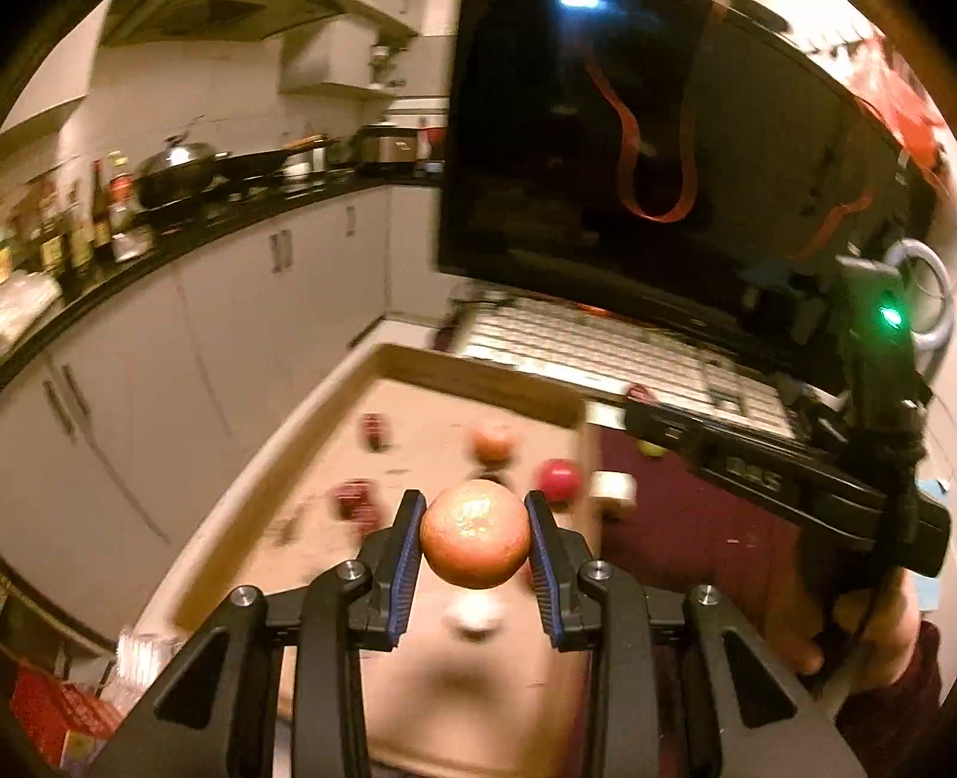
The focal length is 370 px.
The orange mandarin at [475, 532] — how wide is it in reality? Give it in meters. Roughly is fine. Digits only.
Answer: 0.03
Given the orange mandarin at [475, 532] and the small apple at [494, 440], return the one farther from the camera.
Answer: small apple
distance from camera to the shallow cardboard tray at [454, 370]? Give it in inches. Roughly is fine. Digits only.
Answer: 13
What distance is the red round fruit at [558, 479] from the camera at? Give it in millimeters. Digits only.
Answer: 252
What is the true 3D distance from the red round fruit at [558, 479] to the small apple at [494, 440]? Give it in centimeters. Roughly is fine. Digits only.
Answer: 6
